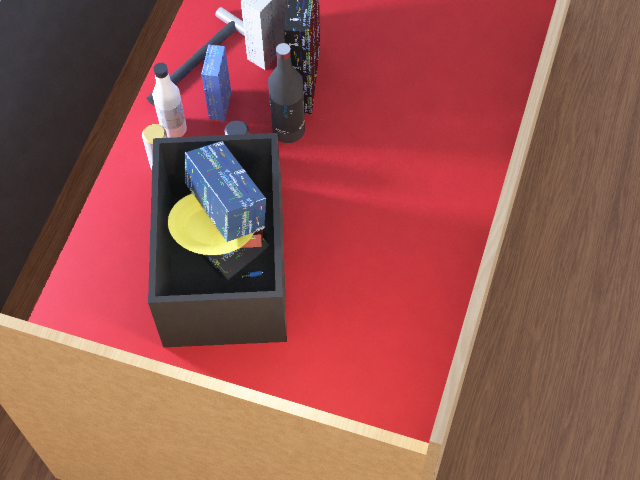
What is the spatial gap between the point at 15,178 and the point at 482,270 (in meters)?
1.536

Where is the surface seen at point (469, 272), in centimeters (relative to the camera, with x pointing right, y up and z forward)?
(32.4, -7.0, 246.3)

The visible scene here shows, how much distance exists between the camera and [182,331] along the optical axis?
2.321 metres

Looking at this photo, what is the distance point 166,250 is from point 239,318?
0.251 m

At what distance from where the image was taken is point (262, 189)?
2552mm

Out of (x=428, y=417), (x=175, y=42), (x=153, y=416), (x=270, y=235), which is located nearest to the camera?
(x=153, y=416)

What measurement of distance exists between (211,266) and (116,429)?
1.338 feet

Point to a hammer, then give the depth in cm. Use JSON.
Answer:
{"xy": [200, 54], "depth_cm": 272.3}

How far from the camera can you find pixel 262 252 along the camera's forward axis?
2.490 m

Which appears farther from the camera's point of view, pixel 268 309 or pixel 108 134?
pixel 108 134

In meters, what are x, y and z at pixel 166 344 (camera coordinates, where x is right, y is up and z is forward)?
(-0.321, -0.218, 2.376)

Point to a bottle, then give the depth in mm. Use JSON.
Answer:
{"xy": [286, 98], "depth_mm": 2473}

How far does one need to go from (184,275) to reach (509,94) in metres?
0.880

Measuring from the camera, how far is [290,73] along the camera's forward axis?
2.436 metres

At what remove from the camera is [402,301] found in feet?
7.980

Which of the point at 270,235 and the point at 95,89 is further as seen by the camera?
the point at 95,89

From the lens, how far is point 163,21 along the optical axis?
360.3 cm

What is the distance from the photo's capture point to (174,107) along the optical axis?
2.536 meters

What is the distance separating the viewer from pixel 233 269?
2.389 m
